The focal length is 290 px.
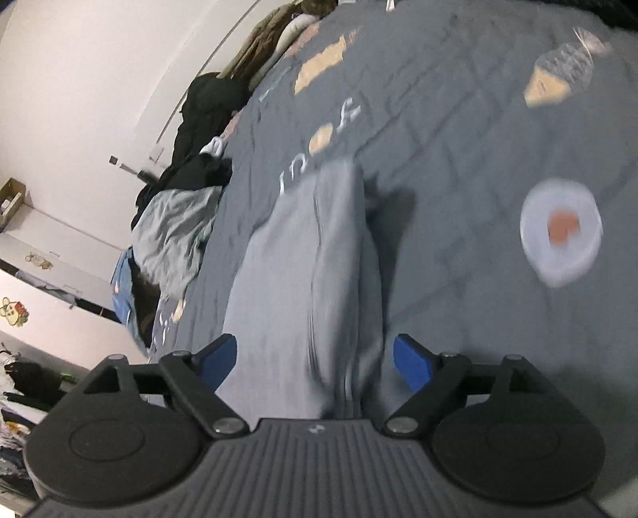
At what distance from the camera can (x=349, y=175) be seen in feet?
0.832

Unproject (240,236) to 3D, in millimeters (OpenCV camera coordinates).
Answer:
(-140, -58, 538)

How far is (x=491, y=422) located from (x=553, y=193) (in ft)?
0.602

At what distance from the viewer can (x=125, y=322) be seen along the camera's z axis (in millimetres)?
1141

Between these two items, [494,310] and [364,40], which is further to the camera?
[364,40]

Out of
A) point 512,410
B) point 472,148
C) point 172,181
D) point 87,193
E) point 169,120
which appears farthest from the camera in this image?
point 87,193

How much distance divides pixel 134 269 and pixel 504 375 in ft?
4.412

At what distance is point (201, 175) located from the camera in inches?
30.05

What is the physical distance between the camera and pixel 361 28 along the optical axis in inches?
21.77

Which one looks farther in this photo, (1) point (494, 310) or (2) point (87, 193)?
(2) point (87, 193)

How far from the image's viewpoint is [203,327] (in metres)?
0.519

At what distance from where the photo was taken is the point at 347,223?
0.235 m

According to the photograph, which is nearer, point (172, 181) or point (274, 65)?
point (172, 181)

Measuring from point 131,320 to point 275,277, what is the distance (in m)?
1.131

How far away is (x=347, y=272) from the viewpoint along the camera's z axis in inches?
8.42

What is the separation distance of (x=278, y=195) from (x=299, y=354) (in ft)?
1.069

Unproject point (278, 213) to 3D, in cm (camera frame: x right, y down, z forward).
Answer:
(-4.2, -6.2, 33.1)

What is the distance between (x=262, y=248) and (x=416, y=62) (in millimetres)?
337

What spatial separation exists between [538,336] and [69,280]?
7.811ft

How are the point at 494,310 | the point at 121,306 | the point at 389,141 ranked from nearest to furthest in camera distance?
1. the point at 494,310
2. the point at 389,141
3. the point at 121,306

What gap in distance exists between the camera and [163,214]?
70.1 centimetres

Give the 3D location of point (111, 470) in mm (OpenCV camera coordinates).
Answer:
(-36, 35, 33)

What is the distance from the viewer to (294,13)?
1.048 m
